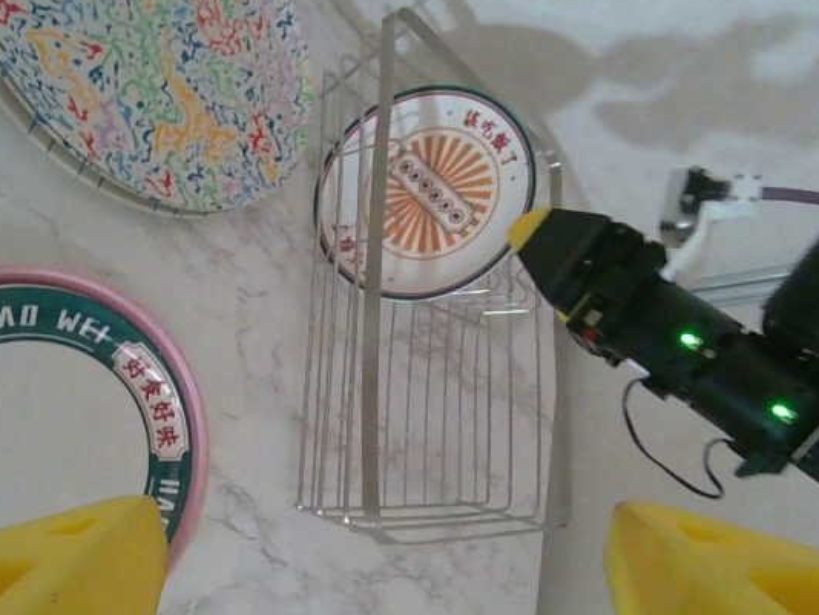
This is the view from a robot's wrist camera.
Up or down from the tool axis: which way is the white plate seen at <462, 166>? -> It's down.
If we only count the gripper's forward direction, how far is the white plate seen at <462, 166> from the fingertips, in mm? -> 413 millimeters forward.
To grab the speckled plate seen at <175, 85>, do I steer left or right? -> Pretty sure it's left.
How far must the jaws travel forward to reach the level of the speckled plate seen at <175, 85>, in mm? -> 364 millimeters more.
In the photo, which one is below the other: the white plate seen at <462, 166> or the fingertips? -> In the photo, the fingertips are below the white plate seen at <462, 166>.
